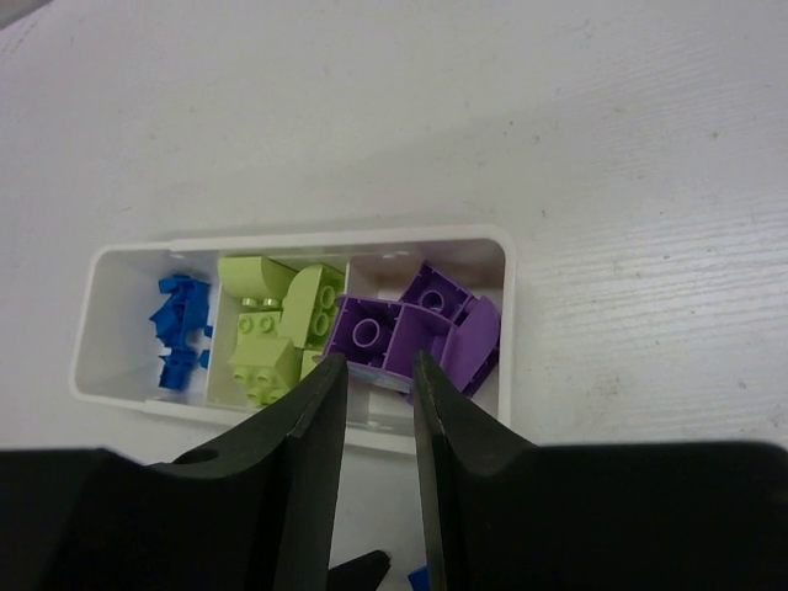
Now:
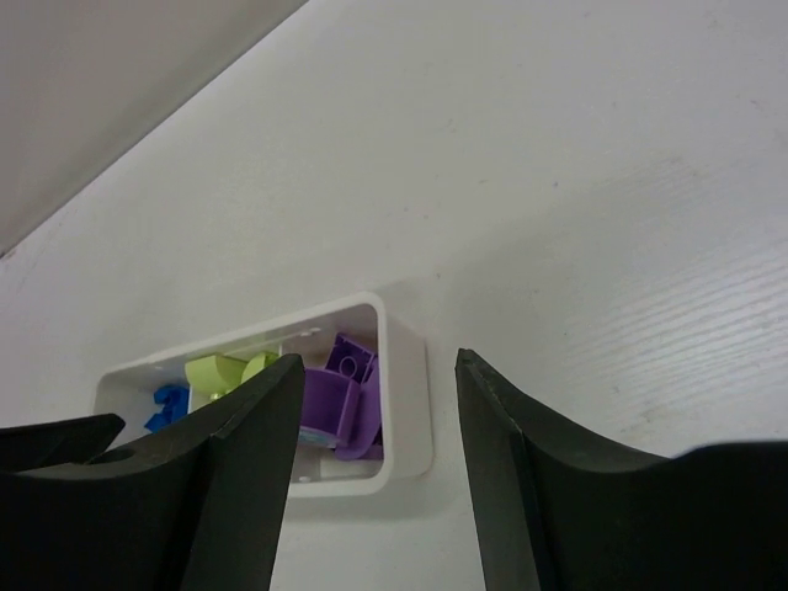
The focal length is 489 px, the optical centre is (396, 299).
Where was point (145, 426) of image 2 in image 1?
[151, 319]
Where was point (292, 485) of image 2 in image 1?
[370, 434]
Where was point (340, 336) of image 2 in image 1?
[427, 265]
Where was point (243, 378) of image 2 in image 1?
[290, 289]
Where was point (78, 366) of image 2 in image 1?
[50, 225]
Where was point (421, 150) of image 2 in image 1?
[540, 52]
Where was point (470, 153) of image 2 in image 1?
[607, 70]
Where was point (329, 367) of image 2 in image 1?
[406, 299]
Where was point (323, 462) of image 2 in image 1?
[372, 396]
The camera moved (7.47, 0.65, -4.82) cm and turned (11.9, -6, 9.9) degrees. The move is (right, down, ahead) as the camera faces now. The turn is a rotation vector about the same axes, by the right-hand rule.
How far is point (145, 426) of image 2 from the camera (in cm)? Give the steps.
Same point in image 1: (151, 319)
Lens distortion: small
Without the rotation = (151, 319) rotated by (-11.9, 6, -9.9) degrees = (220, 457)
Parallax in x = 220 − 145 = 75 px
Pixels from centre = 220 − 396 = -176 px
Depth = (focal length × move right − pixels from centre × move ahead) ÷ parallax = (489 × 7.47 − (-176) × (-4.82)) ÷ 75 = (3652.83 − 848.32) ÷ 75 = 2804.51 ÷ 75 = 37.4 cm
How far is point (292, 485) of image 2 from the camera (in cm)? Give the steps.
Same point in image 1: (370, 434)
Lens distortion: small
Without the rotation = (370, 434) rotated by (-11.9, 6, -9.9) degrees = (456, 550)
Parallax in x = 456 − 292 = 164 px
Pixels from centre = 456 − 396 = 60 px
Depth = (focal length × move right − pixels from centre × move ahead) ÷ parallax = (489 × 7.47 − 60 × (-4.82)) ÷ 164 = (3652.83 − (-289.2)) ÷ 164 = 3942.03 ÷ 164 = 24.0 cm
